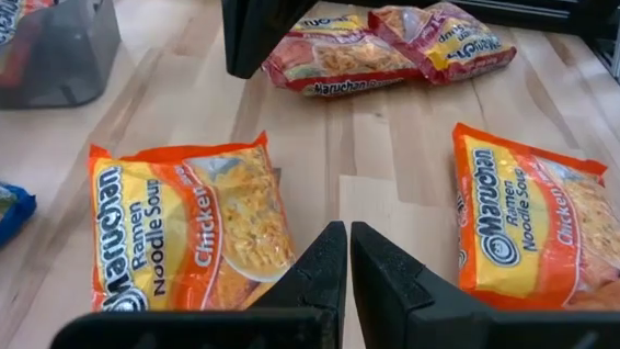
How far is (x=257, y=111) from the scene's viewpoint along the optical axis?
30.5cm

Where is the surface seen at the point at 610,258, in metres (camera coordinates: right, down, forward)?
(0.181, 0.050, 0.207)

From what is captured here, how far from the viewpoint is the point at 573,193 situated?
243mm

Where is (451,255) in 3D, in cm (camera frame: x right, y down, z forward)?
(9.4, 5.4, 23.4)

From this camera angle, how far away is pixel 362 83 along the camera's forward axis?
31.8cm

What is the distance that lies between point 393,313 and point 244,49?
0.574 ft

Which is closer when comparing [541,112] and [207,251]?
[207,251]

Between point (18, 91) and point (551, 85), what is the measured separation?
493mm

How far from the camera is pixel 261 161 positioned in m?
0.236

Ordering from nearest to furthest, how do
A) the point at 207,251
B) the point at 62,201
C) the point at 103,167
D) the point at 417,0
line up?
the point at 207,251
the point at 103,167
the point at 62,201
the point at 417,0

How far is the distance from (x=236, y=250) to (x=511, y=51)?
37.1cm

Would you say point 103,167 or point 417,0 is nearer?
point 103,167

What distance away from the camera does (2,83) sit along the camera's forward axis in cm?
25.6

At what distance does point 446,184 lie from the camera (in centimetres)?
27.2

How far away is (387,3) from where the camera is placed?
44.5 cm

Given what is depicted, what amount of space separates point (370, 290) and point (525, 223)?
0.621 ft

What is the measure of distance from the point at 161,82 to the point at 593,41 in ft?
1.698

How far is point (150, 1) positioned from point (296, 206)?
0.319 m

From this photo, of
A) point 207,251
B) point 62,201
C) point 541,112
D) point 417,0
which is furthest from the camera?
point 417,0

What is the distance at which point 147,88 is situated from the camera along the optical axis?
0.309 m

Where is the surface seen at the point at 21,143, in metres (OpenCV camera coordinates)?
(-0.209, -0.023, 0.257)

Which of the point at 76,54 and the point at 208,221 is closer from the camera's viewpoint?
the point at 208,221

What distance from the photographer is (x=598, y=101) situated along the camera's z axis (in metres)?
0.367
